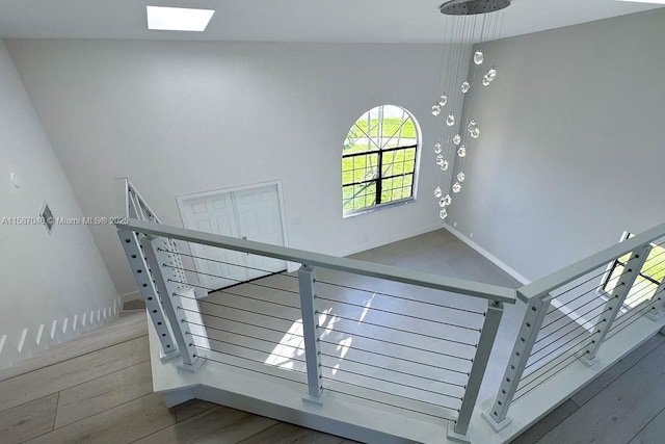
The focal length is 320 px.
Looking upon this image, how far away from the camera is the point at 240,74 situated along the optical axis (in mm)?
4008

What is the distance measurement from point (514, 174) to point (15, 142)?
5.92m

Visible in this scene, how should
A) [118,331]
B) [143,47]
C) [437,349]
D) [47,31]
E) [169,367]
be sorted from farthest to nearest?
[437,349] > [143,47] > [47,31] > [118,331] > [169,367]

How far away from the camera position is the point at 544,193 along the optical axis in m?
4.48

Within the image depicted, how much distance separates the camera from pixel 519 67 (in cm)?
450

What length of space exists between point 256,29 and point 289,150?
175cm

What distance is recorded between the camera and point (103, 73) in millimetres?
3418

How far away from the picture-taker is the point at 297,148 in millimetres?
4703

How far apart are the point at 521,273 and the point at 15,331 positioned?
5908mm

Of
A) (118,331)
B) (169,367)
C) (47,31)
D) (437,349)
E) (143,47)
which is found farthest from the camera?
(437,349)

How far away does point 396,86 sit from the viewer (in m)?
4.97

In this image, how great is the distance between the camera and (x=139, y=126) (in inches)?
148

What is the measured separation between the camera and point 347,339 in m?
4.24

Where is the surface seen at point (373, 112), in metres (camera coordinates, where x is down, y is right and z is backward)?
(-1.78, 0.67, -5.19)

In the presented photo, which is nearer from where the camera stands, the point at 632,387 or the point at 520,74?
the point at 632,387

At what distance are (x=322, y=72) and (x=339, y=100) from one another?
1.50 feet

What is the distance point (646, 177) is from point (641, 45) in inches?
51.9

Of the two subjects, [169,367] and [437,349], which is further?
[437,349]

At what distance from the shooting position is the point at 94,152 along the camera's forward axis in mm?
3676

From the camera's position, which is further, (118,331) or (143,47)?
(143,47)

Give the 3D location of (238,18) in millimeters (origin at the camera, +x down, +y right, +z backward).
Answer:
(-1670, -771, -2605)

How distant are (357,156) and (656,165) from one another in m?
3.62

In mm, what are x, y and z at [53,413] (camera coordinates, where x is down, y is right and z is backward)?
(888, -1296, -1477)
